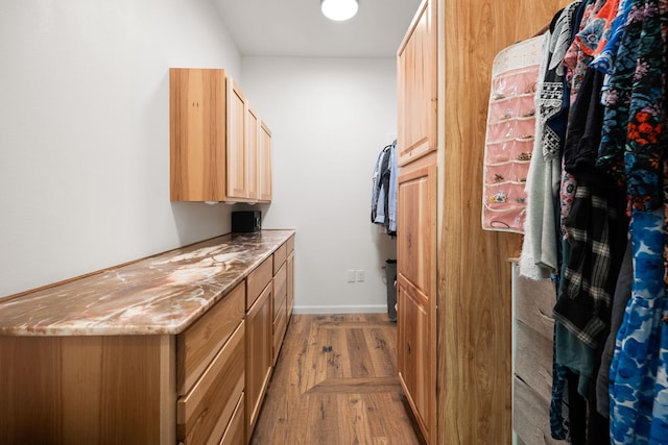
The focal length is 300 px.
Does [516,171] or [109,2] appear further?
[109,2]

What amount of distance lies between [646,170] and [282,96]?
11.1 feet

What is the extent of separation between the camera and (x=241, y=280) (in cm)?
125

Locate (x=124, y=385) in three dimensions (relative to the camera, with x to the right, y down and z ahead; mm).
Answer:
(-492, 383, 717)

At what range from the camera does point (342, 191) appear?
3.45 metres

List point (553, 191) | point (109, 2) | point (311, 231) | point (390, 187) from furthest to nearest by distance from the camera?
point (311, 231)
point (390, 187)
point (109, 2)
point (553, 191)

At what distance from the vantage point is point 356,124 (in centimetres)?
345

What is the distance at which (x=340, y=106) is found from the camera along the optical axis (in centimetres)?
344

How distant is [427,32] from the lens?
142 centimetres

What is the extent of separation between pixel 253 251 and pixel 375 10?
2.30 m

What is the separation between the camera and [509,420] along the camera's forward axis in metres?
1.31

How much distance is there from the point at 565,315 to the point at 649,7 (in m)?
0.62

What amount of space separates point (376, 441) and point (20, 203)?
5.85 feet

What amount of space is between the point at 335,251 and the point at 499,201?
2.49 meters

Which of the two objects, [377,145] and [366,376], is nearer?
[366,376]

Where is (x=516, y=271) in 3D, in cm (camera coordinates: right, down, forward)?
(73, 20, 122)

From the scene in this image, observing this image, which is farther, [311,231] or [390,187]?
[311,231]

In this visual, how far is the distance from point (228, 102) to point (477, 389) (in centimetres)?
199

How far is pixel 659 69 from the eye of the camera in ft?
1.76

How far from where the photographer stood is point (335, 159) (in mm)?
3447

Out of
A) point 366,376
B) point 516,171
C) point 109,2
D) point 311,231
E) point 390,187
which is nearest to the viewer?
point 516,171

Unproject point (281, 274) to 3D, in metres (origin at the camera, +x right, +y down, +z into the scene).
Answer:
(-0.43, 0.42, 2.46)

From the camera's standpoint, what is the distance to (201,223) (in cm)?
229
